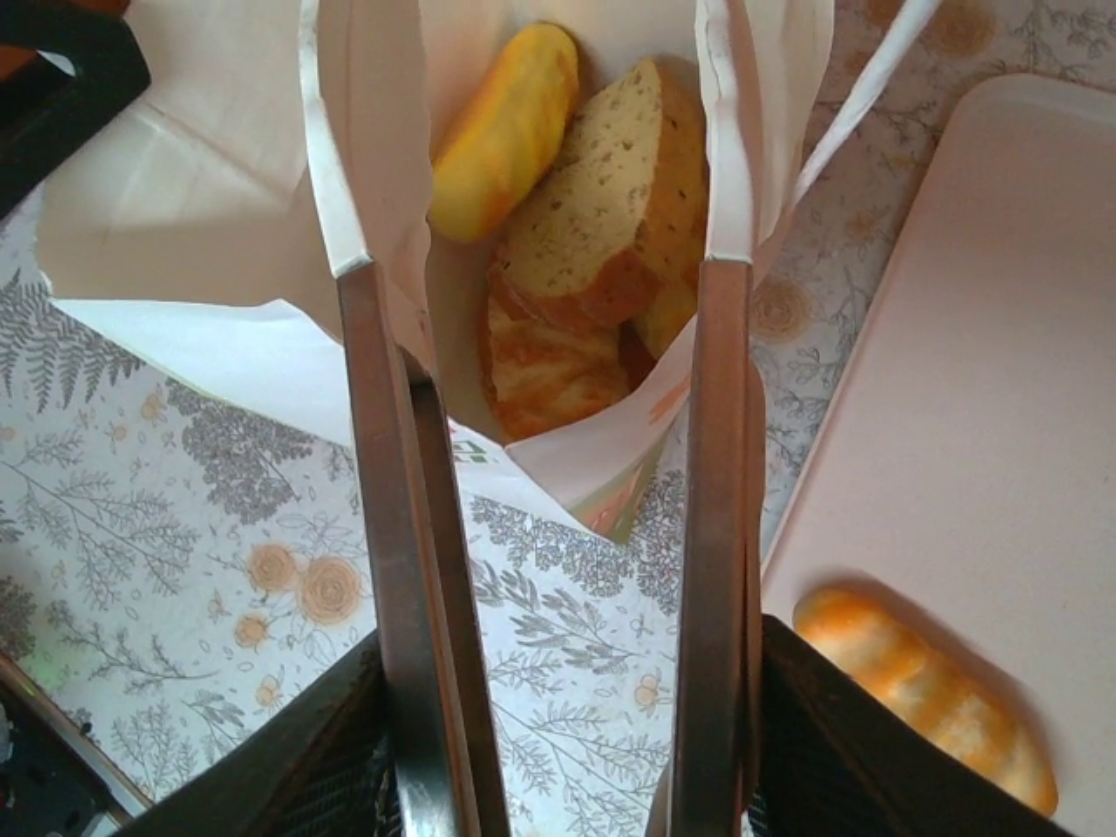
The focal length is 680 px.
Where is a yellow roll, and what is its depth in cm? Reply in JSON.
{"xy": [506, 131], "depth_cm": 24.4}
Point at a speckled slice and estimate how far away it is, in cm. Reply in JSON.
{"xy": [611, 190], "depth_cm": 25.0}
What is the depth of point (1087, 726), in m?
0.32
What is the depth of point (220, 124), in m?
0.18
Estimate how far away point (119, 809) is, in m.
0.39
